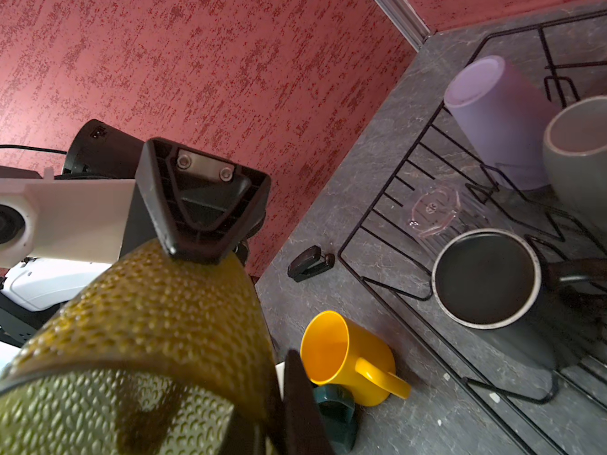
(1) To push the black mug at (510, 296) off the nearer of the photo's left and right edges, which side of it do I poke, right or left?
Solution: Left.
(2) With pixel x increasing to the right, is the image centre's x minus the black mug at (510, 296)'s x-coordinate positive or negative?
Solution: Negative.
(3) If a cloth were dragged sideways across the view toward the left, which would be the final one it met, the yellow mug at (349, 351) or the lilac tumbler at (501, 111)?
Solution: The yellow mug.
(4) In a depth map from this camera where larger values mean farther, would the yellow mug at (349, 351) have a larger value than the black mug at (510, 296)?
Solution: Yes.
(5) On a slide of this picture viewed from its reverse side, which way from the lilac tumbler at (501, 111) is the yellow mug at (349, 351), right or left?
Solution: Right.
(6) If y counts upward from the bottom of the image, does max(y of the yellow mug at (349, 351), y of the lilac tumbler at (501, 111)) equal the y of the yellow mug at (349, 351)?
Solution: No.
